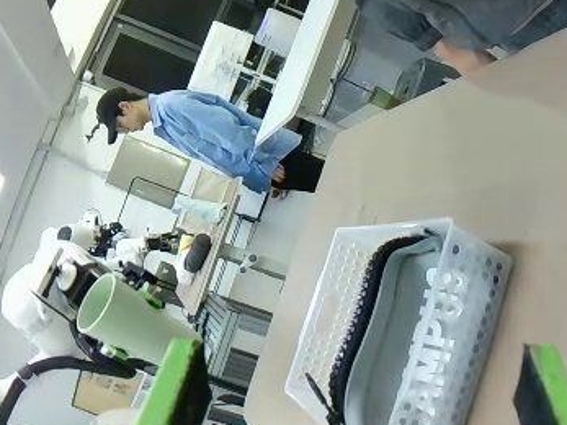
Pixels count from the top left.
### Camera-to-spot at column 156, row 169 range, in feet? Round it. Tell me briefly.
Close to 21 feet.

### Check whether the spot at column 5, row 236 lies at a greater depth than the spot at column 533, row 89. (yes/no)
yes

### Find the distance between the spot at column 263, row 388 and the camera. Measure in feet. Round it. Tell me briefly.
Looks like 4 feet.

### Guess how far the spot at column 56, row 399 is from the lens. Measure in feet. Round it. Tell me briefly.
I'd say 16 feet.

